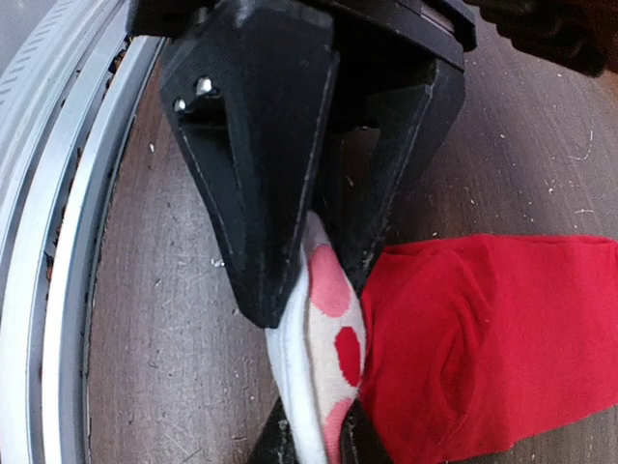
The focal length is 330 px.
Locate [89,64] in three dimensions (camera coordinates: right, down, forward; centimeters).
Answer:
(-14.0, -10.3, 15.4)

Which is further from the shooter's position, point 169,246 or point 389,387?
point 169,246

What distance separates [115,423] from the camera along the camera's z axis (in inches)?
3.52

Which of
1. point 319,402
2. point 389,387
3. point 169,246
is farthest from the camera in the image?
point 169,246

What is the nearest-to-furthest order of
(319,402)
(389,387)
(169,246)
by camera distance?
(319,402) → (389,387) → (169,246)

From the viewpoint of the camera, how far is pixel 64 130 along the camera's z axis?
0.133 metres

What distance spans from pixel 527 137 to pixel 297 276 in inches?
6.34

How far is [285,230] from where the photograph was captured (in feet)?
0.234

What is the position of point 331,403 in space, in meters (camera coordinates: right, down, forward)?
(0.004, 0.041, 0.070)

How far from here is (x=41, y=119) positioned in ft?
0.444

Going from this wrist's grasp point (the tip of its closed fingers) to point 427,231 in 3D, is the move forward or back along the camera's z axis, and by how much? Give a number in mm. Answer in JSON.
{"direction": "forward", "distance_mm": 36}

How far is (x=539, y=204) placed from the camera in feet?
0.458

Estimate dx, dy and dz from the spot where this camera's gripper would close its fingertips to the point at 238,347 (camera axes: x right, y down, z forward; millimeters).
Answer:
(-27, -14, 14)

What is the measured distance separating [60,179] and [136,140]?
44 mm

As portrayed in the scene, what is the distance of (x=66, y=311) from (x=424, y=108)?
0.473ft

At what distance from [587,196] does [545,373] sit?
0.113 metres

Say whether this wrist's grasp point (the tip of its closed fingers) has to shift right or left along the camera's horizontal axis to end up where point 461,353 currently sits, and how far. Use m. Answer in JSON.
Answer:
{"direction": "right", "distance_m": 0.050}

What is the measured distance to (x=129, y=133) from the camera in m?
0.137

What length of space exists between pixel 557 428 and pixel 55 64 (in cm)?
34.6

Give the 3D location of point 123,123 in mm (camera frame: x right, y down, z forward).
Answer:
(-96, -53, 140)

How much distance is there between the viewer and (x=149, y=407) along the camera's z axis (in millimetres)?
94

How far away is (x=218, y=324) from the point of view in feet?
0.354

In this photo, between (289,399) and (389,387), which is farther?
(389,387)

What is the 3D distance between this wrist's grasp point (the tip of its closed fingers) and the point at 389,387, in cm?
2.4

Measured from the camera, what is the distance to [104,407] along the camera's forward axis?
91mm

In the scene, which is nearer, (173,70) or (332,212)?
(173,70)

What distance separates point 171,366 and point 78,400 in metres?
0.044
